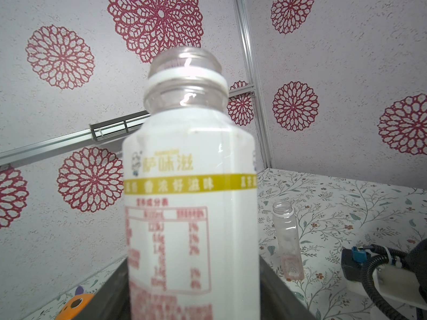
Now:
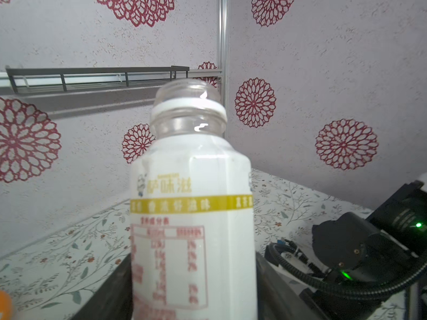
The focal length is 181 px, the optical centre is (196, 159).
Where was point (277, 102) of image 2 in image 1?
[319, 99]
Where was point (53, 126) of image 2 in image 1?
[120, 162]
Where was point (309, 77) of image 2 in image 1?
[350, 64]
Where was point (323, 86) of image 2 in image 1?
[370, 68]
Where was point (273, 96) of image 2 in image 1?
[313, 95]
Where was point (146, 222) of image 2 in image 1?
moved
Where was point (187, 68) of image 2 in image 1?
hidden
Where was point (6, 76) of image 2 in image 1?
[89, 131]
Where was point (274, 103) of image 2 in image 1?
[316, 101]
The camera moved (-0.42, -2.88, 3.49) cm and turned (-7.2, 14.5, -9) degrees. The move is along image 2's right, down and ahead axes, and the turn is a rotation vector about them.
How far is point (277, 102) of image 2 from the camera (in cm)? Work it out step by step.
In image 1: (319, 99)
Lens distortion: small
Corrected for the turn = (319, 99) rotated by (7.2, -14.5, 9) degrees = (273, 98)
Disparity in x = 273 - 277 = -4 px, too small to triangulate
Estimated depth ≈ 71.7 cm
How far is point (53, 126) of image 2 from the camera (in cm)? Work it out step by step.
In image 1: (120, 162)
Lens distortion: small
Corrected for the turn = (120, 162) rotated by (7.2, -14.5, 9) degrees = (60, 120)
Disparity in x = 60 - 53 = 7 px, too small to triangulate
Estimated depth ≈ 51.1 cm
